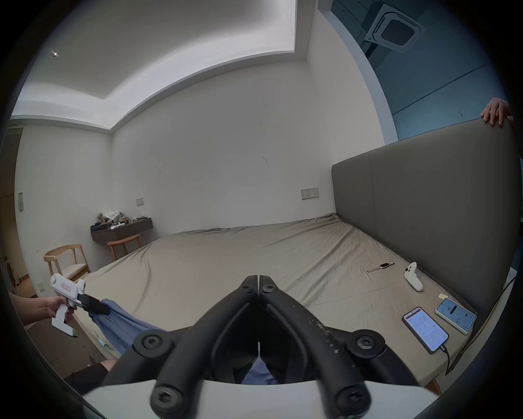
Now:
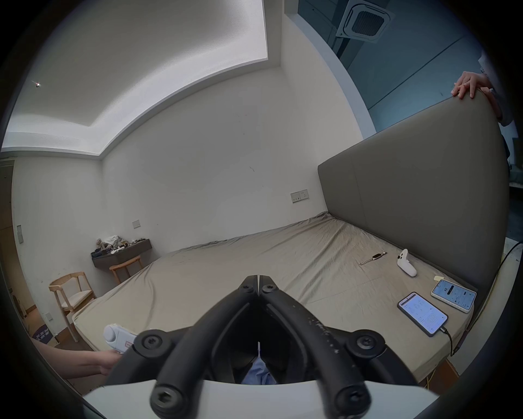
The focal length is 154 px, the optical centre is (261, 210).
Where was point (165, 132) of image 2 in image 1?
[180, 112]
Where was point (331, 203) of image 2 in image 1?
[341, 205]
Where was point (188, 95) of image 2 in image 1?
[208, 77]
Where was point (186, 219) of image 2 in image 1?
[191, 202]
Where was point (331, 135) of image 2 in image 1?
[351, 137]
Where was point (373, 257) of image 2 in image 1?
[381, 266]
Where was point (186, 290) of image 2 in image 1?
[183, 275]
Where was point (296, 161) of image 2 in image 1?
[311, 158]
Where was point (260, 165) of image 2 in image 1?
[274, 157]
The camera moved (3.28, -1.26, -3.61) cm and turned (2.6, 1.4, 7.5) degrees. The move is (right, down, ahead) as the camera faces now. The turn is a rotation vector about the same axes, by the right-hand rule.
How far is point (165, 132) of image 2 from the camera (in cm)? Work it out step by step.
In image 1: (180, 112)
Lens distortion: too large to triangulate
Depth by eye ≈ 154.2 cm
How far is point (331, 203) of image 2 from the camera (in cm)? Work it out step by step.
In image 1: (341, 205)
Lens distortion: too large to triangulate
Depth by eye ≈ 127.7 cm
